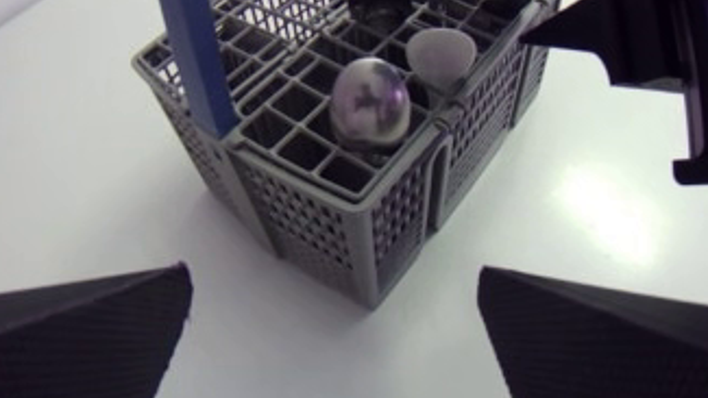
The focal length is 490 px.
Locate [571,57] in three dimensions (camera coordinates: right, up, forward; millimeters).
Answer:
(179, 112, 364)

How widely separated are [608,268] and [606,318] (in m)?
0.24

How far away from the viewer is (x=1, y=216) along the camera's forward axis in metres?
0.32

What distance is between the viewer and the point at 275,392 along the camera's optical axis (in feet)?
0.82

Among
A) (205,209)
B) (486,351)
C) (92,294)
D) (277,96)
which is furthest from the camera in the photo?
(205,209)

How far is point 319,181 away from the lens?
0.17m

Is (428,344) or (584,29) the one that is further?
(428,344)

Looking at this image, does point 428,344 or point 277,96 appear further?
point 428,344

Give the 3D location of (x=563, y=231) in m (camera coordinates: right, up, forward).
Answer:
(0.129, -0.022, 0.286)

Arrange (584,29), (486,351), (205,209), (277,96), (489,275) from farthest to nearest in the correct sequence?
(205,209) → (486,351) → (277,96) → (584,29) → (489,275)

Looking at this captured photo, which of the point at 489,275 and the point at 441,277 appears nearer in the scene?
the point at 489,275

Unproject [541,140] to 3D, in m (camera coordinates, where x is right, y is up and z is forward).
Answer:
(0.130, 0.039, 0.323)

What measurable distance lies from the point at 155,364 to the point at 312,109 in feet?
0.45

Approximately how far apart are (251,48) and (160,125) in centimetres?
16.7

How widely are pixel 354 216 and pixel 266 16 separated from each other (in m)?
0.12

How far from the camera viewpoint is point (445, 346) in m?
0.26

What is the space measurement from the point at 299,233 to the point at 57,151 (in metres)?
0.26

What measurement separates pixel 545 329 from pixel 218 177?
20.5cm

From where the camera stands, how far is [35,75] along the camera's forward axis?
0.41m

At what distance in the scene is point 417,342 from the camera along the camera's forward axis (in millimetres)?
259

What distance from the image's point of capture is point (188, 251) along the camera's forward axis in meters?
0.30

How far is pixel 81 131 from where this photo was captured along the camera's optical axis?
36.4 centimetres

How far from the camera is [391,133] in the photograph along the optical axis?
0.565 ft
